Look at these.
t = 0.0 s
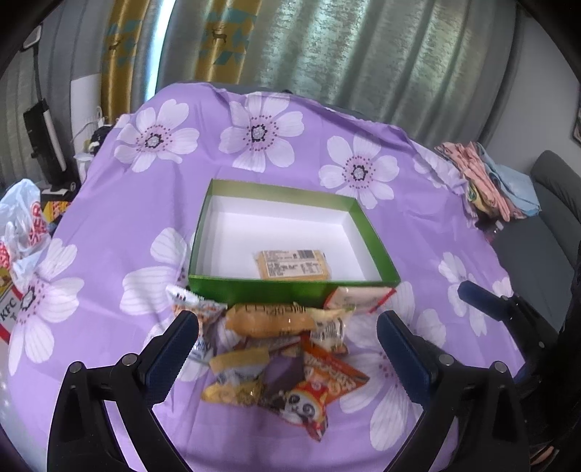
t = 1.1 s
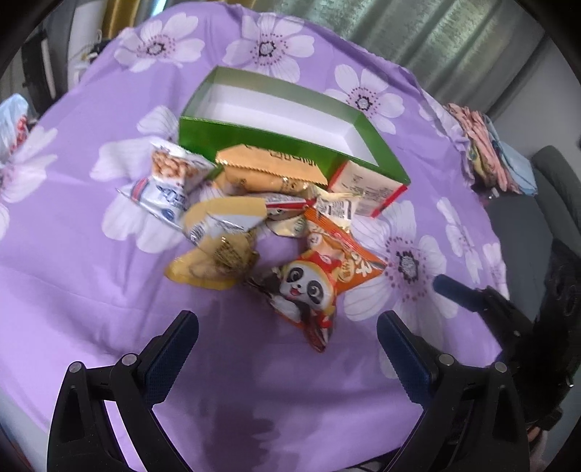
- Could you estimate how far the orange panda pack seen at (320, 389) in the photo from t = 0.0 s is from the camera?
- 6.9 in.
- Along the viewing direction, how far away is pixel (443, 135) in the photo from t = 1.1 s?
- 19.7 in.
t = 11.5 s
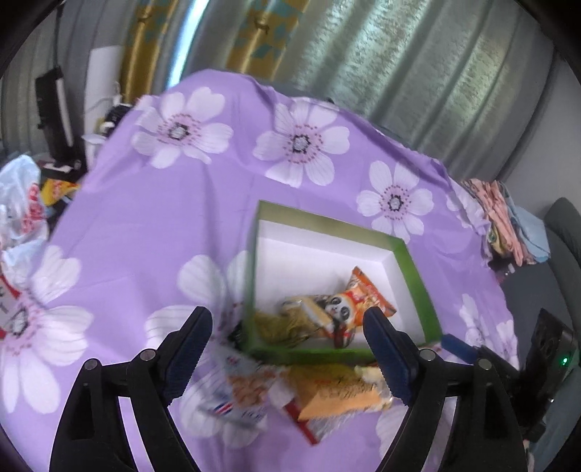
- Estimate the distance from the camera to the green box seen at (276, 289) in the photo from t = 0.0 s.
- 9.5 in.
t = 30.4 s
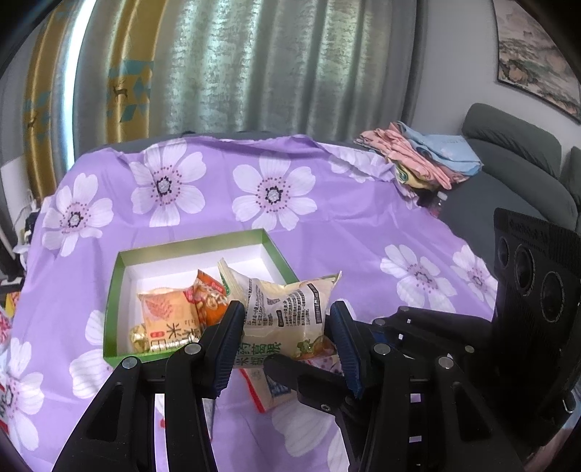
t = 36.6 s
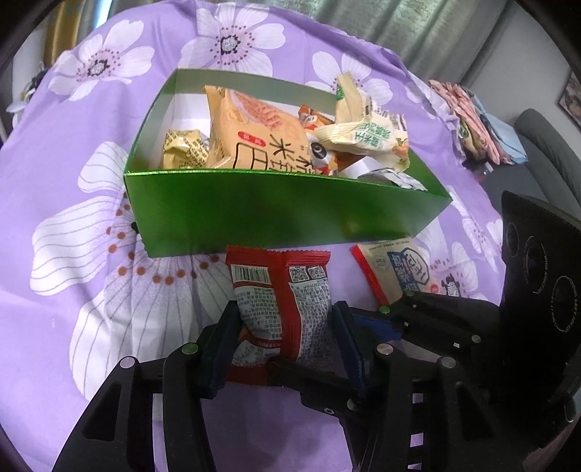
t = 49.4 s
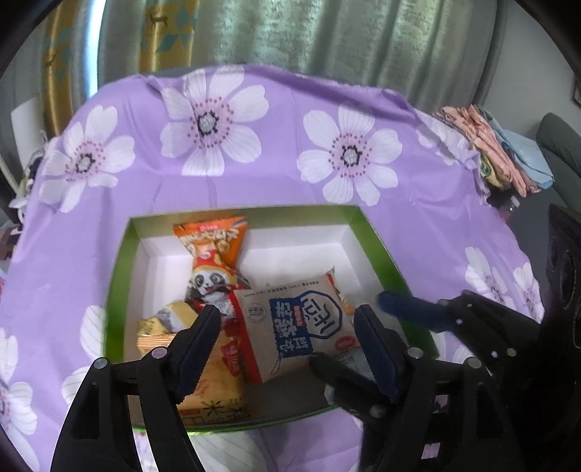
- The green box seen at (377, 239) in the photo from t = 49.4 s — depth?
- 9.1 in.
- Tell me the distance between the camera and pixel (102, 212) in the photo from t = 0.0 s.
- 11.8 in.
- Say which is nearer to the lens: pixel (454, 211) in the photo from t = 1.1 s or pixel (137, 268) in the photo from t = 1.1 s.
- Pixel (137, 268) in the photo from t = 1.1 s.
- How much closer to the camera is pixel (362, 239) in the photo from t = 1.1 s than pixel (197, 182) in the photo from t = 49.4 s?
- 4.1 in.
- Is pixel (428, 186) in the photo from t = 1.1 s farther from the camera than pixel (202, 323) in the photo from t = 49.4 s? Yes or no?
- Yes.
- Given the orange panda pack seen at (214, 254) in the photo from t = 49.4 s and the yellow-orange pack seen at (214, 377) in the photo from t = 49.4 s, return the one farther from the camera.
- The orange panda pack.
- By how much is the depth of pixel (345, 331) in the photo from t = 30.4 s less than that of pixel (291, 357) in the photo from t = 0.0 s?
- 5.8 in.
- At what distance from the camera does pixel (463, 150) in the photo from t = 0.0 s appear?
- 23.5 in.
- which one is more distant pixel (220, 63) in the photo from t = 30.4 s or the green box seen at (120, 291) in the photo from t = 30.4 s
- Pixel (220, 63) in the photo from t = 30.4 s.
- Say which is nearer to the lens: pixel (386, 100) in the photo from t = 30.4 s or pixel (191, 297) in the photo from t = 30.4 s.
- Pixel (191, 297) in the photo from t = 30.4 s.
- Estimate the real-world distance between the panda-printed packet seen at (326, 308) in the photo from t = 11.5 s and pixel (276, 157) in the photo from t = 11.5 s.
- 14.9 in.
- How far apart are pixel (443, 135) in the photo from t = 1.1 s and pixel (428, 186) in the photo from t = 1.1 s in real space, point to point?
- 9.9 in.
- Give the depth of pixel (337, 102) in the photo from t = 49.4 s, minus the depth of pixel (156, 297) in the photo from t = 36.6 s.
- 10.5 in.
